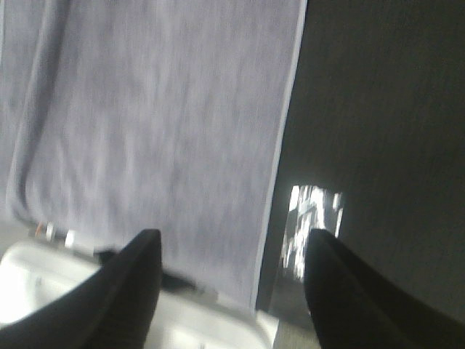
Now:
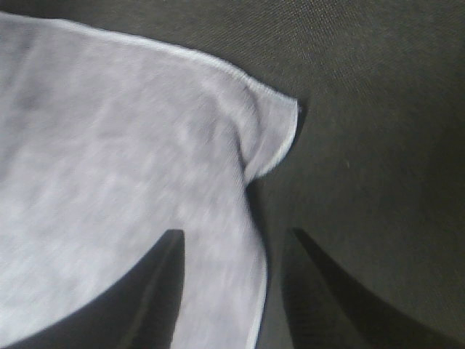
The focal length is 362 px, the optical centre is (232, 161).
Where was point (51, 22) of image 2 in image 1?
out of view
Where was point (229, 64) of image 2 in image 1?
out of view
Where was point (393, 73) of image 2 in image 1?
out of view
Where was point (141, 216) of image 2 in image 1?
out of view
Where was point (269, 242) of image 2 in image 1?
out of view
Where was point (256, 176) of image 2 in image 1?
out of view
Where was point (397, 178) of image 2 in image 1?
out of view
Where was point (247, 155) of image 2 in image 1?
out of view
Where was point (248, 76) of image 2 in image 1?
out of view
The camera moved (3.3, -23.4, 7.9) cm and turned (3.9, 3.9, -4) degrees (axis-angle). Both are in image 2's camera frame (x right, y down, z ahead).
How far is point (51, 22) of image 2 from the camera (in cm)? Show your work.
Match in image 1: out of view, so can't triangulate
Estimated depth: about 26.8 cm
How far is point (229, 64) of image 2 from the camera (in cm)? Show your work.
Match in image 1: out of view, so can't triangulate
Estimated depth: about 24.8 cm
